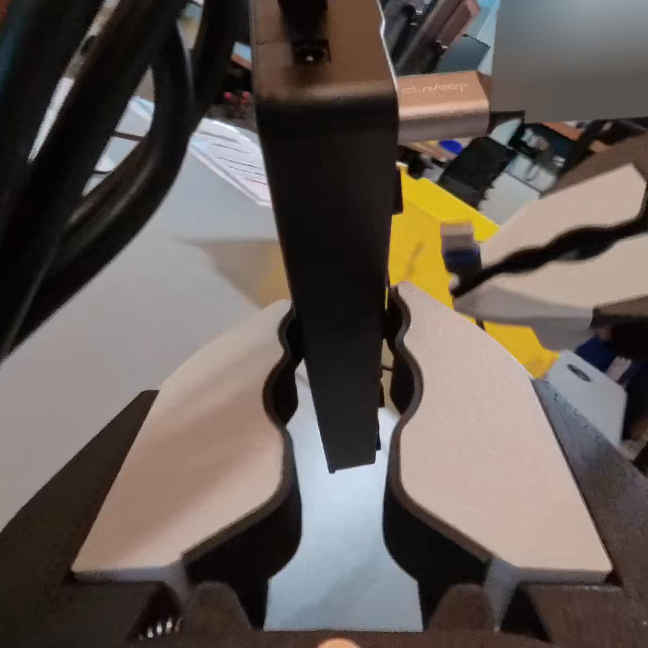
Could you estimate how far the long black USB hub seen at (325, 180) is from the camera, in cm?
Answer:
About 7.9 centimeters
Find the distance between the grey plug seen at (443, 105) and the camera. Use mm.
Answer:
About 88 millimeters
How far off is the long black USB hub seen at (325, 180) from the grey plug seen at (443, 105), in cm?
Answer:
About 2.8 centimeters
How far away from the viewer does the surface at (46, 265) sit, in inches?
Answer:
About 2.2 inches
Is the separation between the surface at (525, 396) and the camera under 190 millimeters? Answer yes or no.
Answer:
Yes
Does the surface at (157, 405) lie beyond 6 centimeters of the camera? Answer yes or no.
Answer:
Yes
